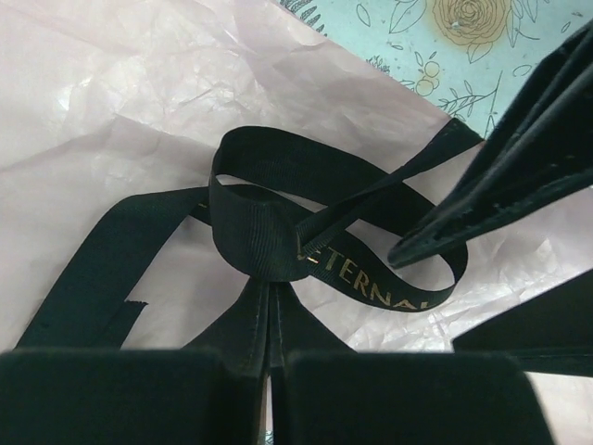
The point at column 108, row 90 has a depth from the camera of 17.2 centimetres.
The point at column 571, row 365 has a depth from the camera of 9.8 centimetres.
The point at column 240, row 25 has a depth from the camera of 18.2 centimetres.
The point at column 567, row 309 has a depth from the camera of 10.7 centimetres.
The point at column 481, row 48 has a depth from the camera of 21.9 centimetres.
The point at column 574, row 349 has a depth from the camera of 9.5 centimetres.
